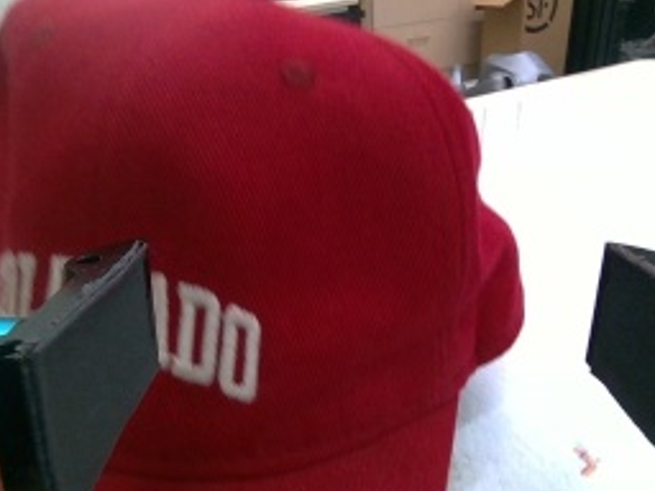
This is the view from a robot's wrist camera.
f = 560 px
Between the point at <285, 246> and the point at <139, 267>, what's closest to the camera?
The point at <139, 267> is closer.
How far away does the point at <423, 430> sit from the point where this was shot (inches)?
Roughly 5.7 inches from the viewpoint.
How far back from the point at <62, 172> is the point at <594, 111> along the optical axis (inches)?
The point at <594, 111> sits 17.3 inches further back.
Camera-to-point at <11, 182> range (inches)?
5.1 inches or so.
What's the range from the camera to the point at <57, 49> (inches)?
I'd estimate 5.2 inches.
